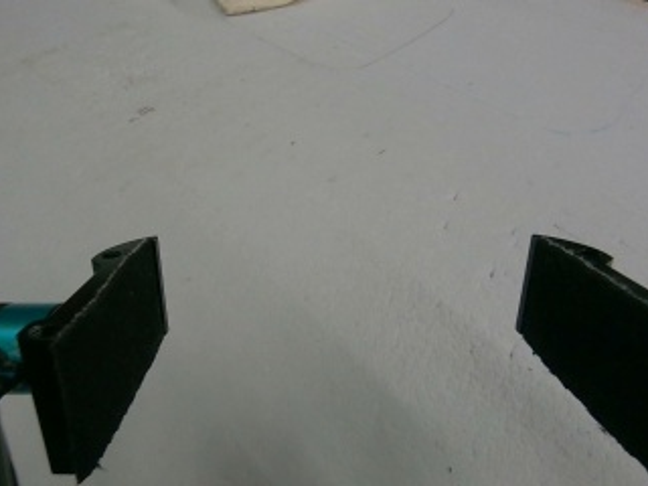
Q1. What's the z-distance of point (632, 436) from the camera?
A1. Point (632, 436) sits about 7.5 cm away.

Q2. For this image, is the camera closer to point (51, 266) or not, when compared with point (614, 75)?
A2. yep

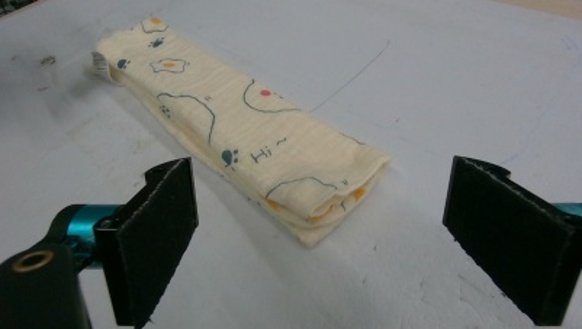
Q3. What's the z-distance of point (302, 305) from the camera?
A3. Point (302, 305) sits about 15.9 cm away.

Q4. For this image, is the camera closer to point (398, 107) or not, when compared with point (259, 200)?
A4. nope

